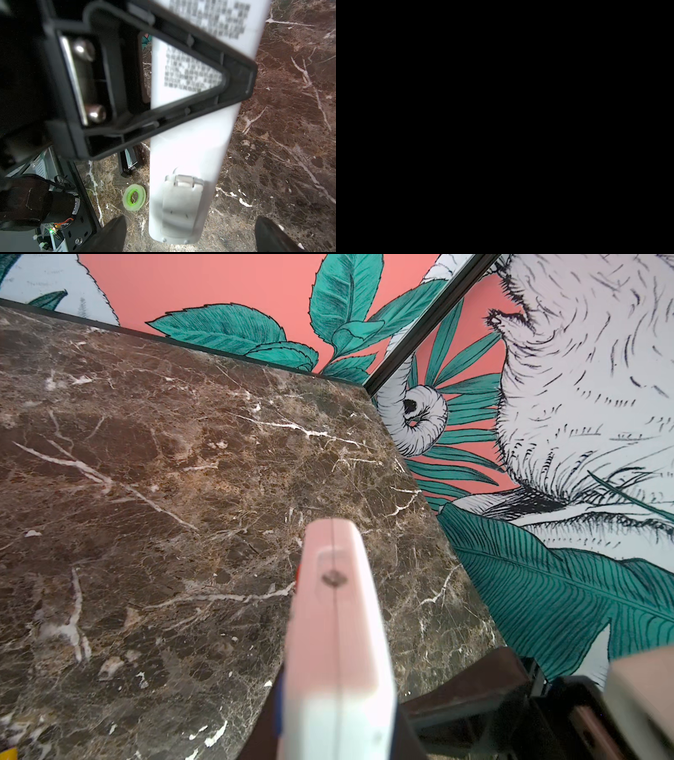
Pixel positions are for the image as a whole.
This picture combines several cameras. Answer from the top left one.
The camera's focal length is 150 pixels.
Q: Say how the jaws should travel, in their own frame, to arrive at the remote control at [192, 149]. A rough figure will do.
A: 3 mm right / 43 mm up / 15 mm forward.
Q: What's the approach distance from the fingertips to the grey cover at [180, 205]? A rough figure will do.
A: 14 mm.
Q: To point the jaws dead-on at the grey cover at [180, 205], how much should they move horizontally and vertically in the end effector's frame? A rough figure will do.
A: 5 mm left / 2 mm up.
